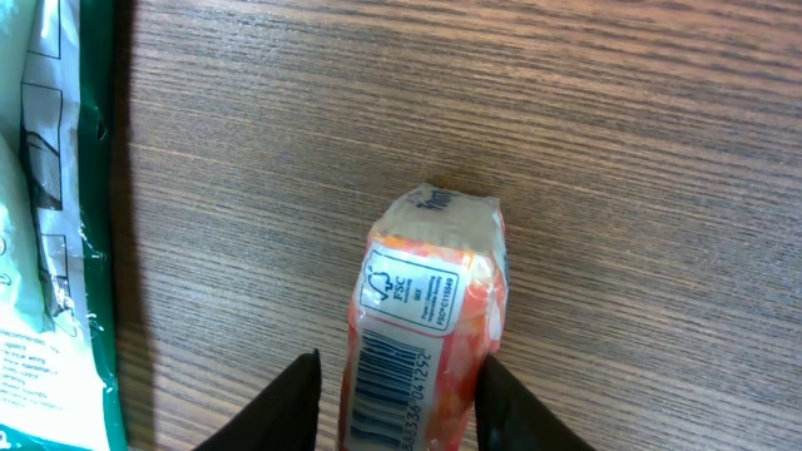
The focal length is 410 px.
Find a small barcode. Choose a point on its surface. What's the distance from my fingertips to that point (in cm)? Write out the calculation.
Where the fingertips would meet: pixel (396, 373), depth ≈ 9.5 cm
Small barcode: pixel (389, 356), depth ≈ 7.5 cm
Forward = object depth − fingertip depth = 7.5 − 9.5 = -2.0 cm
Right of the fingertips ≈ -0.1 cm
Down from the fingertips ≈ -1.1 cm
Total distance = √(forward² + right² + down²) = √((-2.0)² + (-0.1)² + (-1.1)²) = 2.3 cm
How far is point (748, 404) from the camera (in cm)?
11.6
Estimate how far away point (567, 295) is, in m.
0.119
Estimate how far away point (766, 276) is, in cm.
10.7
